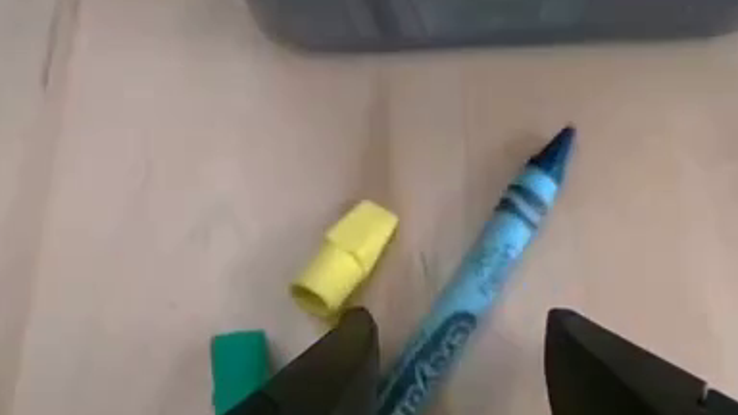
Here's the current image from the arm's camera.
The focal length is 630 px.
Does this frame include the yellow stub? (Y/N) Y.
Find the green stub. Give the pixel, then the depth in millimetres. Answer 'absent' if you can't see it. (241, 369), 109 mm
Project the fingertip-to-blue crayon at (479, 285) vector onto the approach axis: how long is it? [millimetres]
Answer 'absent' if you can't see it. About 7 mm.
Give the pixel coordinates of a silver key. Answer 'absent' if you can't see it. absent
